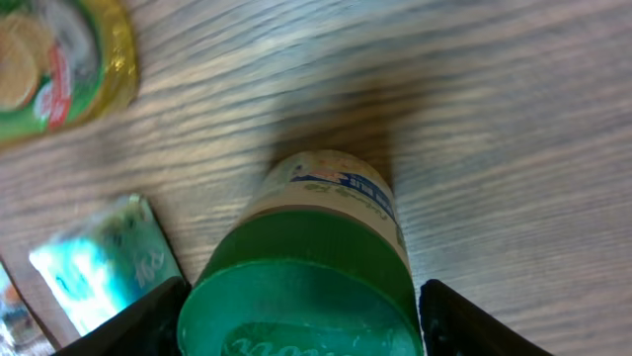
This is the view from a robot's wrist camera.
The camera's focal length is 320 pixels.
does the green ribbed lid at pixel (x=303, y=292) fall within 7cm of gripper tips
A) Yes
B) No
A

